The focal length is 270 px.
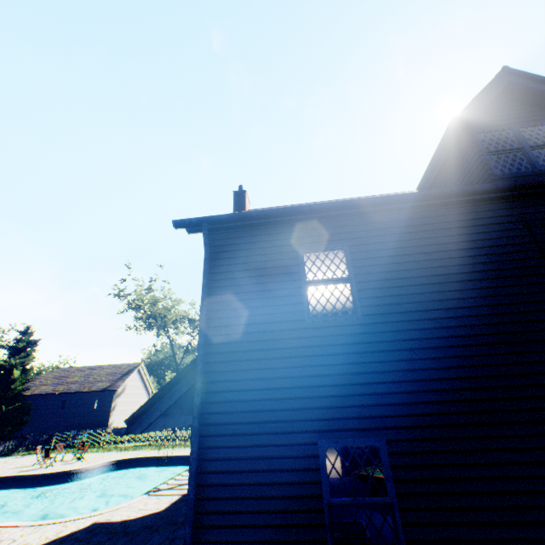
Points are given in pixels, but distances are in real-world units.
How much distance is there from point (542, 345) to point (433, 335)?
167cm

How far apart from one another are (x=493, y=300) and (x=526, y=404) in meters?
1.70

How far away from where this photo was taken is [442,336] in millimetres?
4746

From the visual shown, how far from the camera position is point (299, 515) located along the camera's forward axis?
3.96 metres

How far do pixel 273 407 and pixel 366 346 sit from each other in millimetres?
1926

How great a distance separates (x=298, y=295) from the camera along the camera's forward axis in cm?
538

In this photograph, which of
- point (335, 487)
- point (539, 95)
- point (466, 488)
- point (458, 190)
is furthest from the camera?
point (335, 487)

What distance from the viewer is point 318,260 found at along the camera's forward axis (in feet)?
25.4

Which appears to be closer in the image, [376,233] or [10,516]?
[376,233]

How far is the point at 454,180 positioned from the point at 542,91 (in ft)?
8.19

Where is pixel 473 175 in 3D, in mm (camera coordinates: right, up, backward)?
(5039, 2429, -6848)

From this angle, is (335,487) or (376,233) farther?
(335,487)

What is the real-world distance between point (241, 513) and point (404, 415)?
9.47 ft

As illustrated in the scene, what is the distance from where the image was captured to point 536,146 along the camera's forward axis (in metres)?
6.46

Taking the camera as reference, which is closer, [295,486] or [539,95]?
[295,486]

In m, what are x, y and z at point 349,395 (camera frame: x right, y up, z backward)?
(1.28, -2.05, -4.54)

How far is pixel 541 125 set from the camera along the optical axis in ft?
22.0

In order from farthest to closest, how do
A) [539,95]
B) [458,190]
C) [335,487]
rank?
[335,487] > [539,95] > [458,190]

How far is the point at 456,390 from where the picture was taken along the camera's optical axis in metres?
4.38

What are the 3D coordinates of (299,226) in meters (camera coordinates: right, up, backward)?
(0.60, 1.03, -6.07)

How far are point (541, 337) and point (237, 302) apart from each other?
5.30 meters

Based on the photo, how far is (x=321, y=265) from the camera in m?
8.04

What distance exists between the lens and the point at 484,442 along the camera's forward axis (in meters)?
4.06
